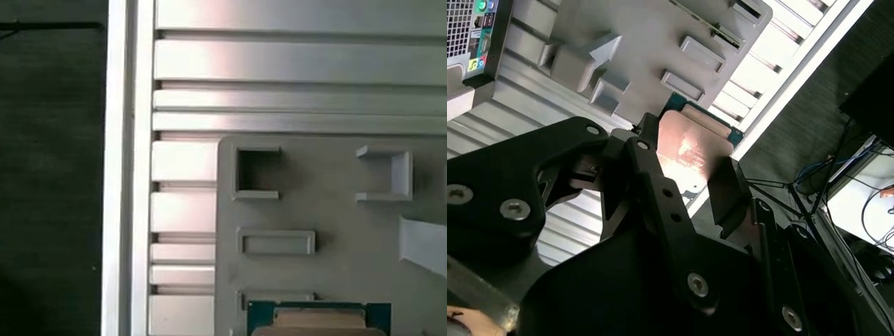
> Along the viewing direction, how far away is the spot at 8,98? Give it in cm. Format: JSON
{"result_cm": 130.3}
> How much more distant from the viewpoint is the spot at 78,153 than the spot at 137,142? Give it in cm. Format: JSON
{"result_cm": 87.3}
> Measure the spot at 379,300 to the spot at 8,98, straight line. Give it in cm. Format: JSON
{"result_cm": 116.2}
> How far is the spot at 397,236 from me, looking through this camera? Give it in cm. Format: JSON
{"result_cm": 37.3}
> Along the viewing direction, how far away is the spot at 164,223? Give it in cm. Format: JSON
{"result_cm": 39.9}
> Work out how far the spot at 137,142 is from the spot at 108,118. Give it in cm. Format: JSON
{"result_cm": 3.0}
